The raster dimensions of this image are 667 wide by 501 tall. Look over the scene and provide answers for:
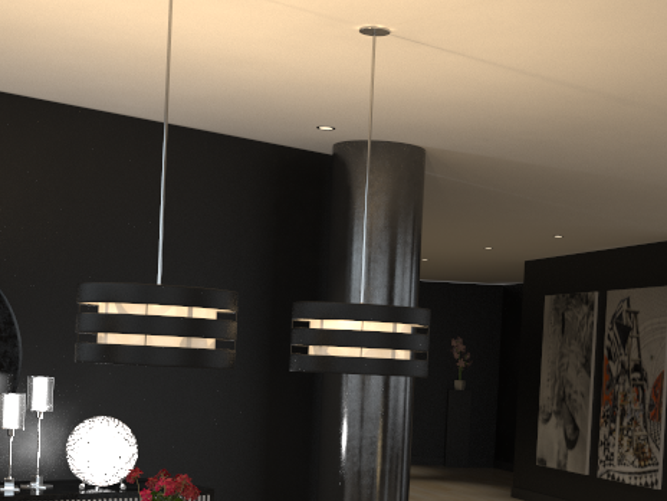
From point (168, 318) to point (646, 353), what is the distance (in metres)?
8.46

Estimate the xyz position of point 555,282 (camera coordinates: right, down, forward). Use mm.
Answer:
(2424, 348, 13808)

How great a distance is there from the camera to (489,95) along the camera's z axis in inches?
238

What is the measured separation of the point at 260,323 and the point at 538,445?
6.96m

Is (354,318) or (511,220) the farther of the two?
(511,220)

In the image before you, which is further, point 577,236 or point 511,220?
point 577,236

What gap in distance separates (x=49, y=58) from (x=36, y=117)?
0.96m

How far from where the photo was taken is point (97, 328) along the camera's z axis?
4.14 metres

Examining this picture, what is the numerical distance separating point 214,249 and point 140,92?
4.03 ft

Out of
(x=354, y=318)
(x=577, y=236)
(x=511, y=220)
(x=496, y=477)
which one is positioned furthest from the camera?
(x=496, y=477)

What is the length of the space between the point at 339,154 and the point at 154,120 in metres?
1.08

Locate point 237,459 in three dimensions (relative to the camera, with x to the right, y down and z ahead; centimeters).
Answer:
(-57, 123, 744)

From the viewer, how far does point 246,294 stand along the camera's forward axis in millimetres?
7529

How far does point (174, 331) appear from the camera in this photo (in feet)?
13.5

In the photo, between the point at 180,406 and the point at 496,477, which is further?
the point at 496,477

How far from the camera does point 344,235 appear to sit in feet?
24.3

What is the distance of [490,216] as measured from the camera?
1067cm

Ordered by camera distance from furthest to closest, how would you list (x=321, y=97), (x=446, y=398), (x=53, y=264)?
(x=446, y=398), (x=53, y=264), (x=321, y=97)

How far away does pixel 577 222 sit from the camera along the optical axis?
10724 millimetres

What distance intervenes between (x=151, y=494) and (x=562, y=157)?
13.4 ft

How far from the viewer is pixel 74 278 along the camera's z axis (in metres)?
6.84

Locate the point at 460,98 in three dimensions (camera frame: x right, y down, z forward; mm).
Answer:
(608, -714, 6144)

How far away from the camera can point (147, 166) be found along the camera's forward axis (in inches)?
282
